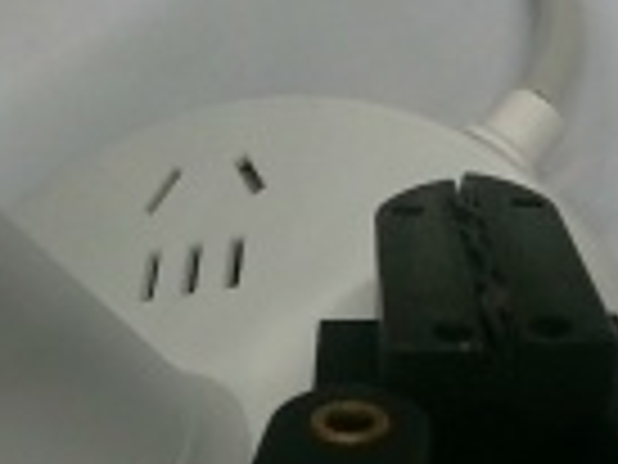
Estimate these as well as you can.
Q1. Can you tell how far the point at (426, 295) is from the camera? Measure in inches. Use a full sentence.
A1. In this image, the depth of the point at (426, 295) is roughly 3.3 inches.

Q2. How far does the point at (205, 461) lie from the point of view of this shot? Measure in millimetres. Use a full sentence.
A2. The z-distance from the camera to the point at (205, 461) is 99 millimetres.

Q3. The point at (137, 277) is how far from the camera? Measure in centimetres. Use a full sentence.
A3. From the viewpoint of this photo, the point at (137, 277) is 13.6 centimetres away.

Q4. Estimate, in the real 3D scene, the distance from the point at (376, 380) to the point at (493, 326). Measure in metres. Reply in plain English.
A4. Straight-line distance, the point at (376, 380) to the point at (493, 326): 0.012 metres.

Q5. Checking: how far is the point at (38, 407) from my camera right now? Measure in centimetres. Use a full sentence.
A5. The point at (38, 407) sits 9.7 centimetres from the camera.

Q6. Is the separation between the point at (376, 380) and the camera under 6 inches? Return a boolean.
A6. true

